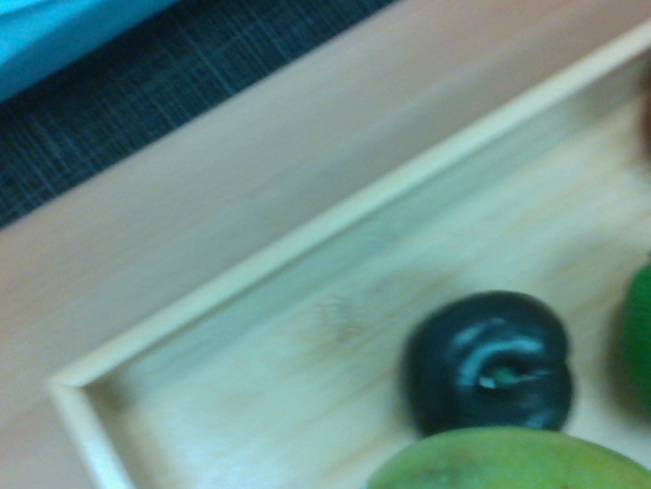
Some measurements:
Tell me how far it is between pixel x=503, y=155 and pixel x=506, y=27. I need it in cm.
around 6.4 centimetres
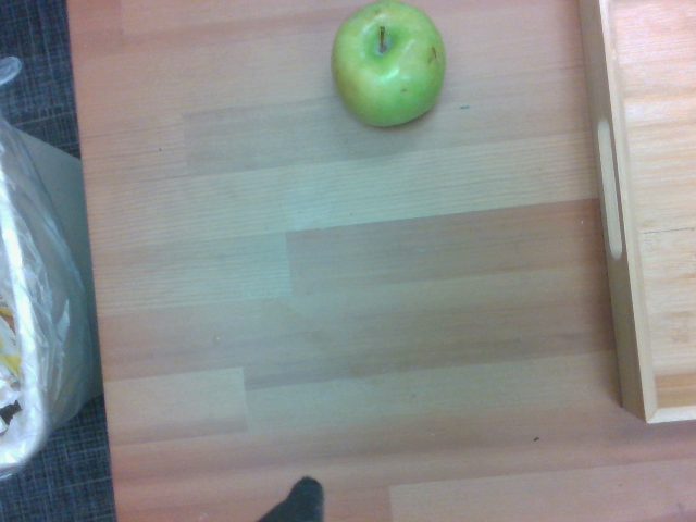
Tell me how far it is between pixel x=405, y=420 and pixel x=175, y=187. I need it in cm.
around 21.0 centimetres
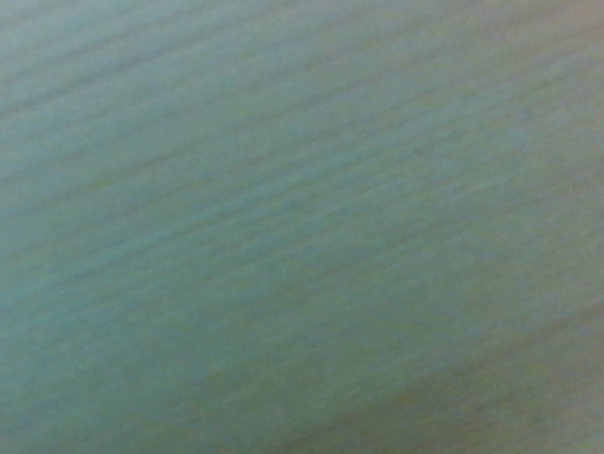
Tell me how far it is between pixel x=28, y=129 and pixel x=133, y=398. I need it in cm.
around 3.0 centimetres
